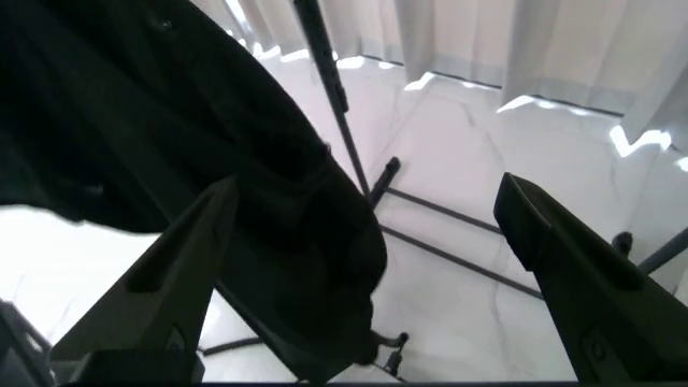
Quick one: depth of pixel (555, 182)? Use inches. 43.5 inches
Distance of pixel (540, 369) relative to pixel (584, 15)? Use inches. 38.7 inches
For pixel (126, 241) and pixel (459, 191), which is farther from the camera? pixel (126, 241)
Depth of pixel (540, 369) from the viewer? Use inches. 33.8 inches
